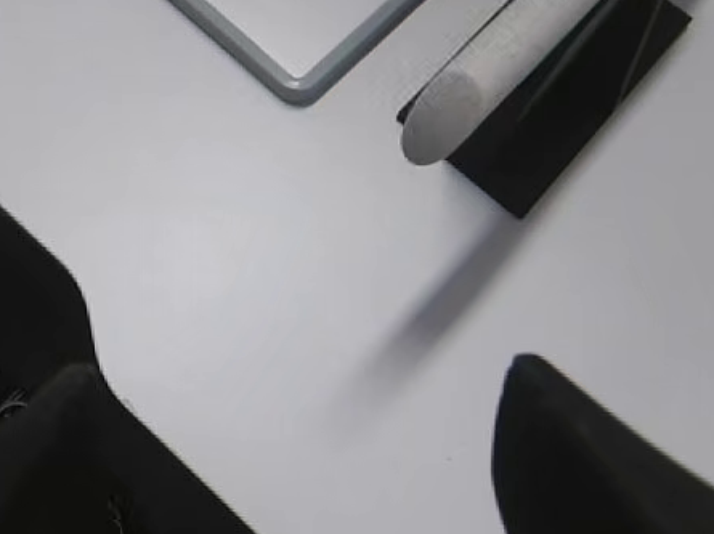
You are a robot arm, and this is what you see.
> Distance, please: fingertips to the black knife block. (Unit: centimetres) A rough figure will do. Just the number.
30
